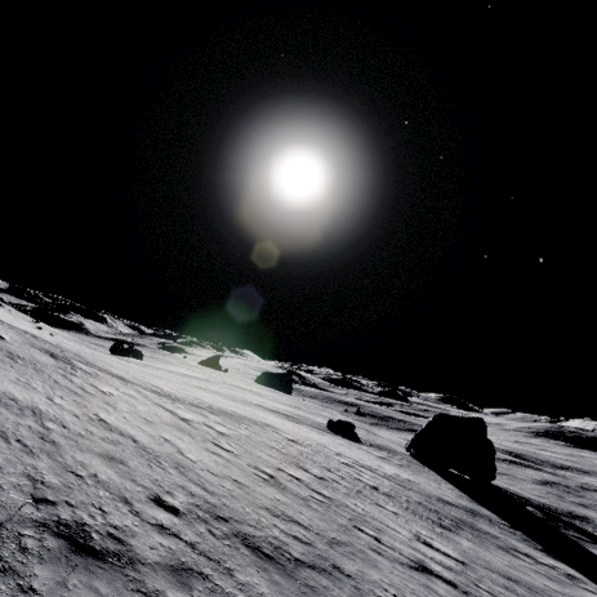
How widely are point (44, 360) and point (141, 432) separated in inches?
282

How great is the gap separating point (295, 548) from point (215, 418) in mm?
12328

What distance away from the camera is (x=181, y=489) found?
34.9 feet

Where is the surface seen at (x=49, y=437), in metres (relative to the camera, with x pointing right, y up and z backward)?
(-6.30, -3.53, -9.99)

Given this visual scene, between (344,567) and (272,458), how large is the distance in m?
7.87

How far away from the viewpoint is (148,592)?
651cm

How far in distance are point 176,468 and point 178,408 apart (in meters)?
8.91

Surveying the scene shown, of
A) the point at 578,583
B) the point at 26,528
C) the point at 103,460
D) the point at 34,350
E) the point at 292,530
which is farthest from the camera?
the point at 578,583

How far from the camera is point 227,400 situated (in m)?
36.1

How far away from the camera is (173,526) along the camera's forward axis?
872 cm

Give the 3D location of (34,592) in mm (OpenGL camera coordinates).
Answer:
(-3608, -3996, -5468)

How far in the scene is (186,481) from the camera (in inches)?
444

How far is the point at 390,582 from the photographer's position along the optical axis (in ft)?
36.3

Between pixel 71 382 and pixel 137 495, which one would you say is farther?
pixel 71 382

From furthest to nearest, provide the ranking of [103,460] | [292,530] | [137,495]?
[292,530] → [103,460] → [137,495]

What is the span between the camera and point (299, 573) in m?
9.35

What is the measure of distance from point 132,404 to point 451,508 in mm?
19700

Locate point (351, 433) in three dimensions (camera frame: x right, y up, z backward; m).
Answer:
(5.38, -14.59, -46.19)

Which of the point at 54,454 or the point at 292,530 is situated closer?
the point at 54,454

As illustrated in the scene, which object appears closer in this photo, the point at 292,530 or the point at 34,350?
the point at 292,530

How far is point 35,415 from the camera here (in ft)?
35.6

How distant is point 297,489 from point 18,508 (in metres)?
10.1

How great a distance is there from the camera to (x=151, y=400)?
1916cm
